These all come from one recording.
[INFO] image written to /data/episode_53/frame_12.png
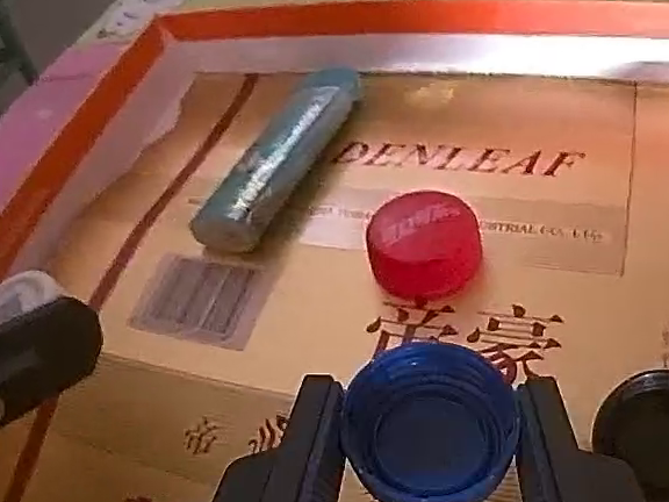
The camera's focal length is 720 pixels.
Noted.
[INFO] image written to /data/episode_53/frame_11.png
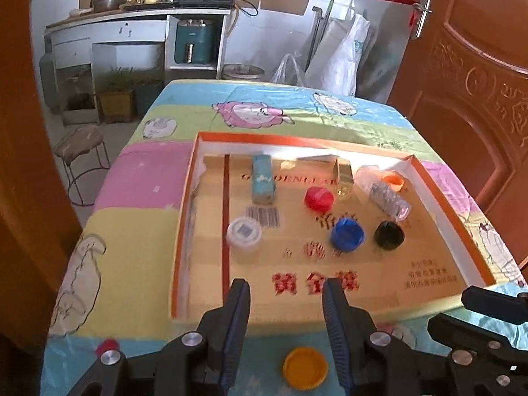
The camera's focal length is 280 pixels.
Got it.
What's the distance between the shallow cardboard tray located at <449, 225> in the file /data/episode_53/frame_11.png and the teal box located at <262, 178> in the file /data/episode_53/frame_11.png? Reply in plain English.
approx 0.229 m
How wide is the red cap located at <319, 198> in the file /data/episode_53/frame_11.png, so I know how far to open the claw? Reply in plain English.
I'd estimate 0.030 m.
